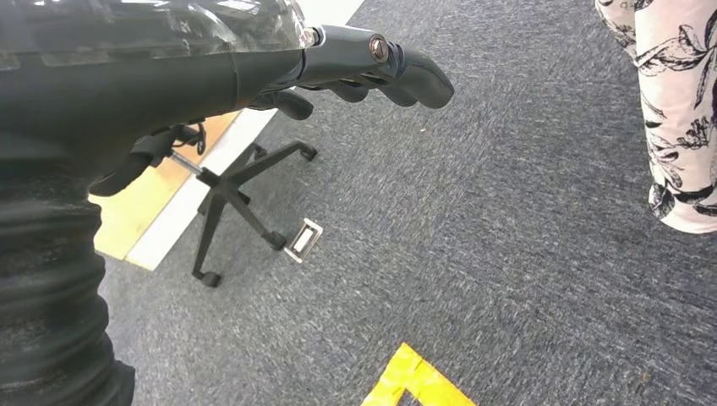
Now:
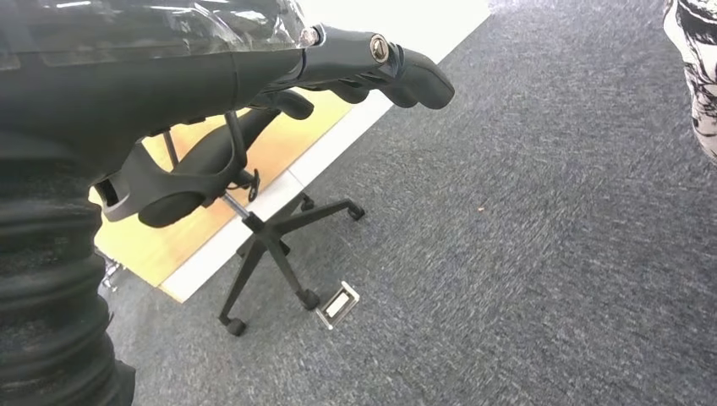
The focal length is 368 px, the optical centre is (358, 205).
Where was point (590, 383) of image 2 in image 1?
[520, 257]
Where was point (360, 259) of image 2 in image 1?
[318, 195]
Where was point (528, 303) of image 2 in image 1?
[469, 204]
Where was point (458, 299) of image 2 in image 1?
[410, 213]
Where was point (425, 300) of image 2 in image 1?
[382, 220]
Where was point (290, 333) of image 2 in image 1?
[263, 274]
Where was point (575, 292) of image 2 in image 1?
[506, 187]
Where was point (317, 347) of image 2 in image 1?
[290, 280]
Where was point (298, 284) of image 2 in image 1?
[263, 228]
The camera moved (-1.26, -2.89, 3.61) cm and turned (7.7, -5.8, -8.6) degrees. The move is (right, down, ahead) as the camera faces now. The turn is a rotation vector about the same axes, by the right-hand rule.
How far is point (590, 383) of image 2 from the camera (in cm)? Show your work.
In image 1: (520, 257)
Lens distortion: small
Corrected for the turn = (520, 257) rotated by (-7.7, 5.8, 8.6) degrees = (559, 342)
Shift in y = 342 - 383 = -41 px
Pixels from centre = 342 - 205 = 137 px
Depth = (focal length * move down - pixels from centre * move ahead) / shift = (368 * (-2.89) - 137 * 3.61) / (-41) = (-1063.52 - 494.57) / (-41) = -1558.09 / (-41) = 38.0 cm
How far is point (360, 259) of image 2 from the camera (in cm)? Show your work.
In image 1: (318, 195)
Lens distortion: small
Corrected for the turn = (318, 195) rotated by (-7.7, 5.8, 8.6) degrees = (353, 241)
Shift in y = 241 - 259 = -18 px
Pixels from centre = 241 - 205 = 36 px
Depth = (focal length * move down - pixels from centre * move ahead) / shift = (368 * (-2.89) - 36 * 3.61) / (-18) = (-1063.52 - 129.96) / (-18) = -1193.48 / (-18) = 66.3 cm
